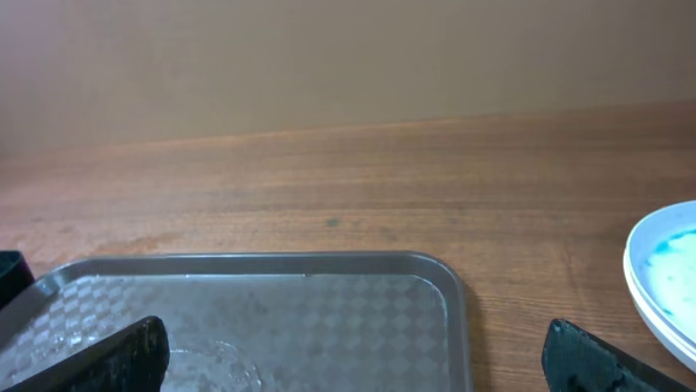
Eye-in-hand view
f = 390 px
<question>The spot at pixel x=65, y=344 nearer to the lens than the spot at pixel x=144, y=128? Yes or no?</question>
<answer>yes</answer>
<question>Which one is more in the foreground, the spot at pixel x=120, y=337 or the spot at pixel x=575, y=310?</question>
<answer>Looking at the spot at pixel x=120, y=337 and the spot at pixel x=575, y=310, the camera sits closer to the spot at pixel x=120, y=337.</answer>
<question>Give the depth of the spot at pixel x=521, y=300 relative to the camera. Answer in centimeters.</question>
<answer>Looking through the camera, the spot at pixel x=521, y=300 is about 28.6 cm away.</answer>
<question>If I'm looking through this camera, how far away is the spot at pixel x=509, y=388, in centimeters?</question>
<answer>The camera is separated from the spot at pixel x=509, y=388 by 23.4 cm.</answer>
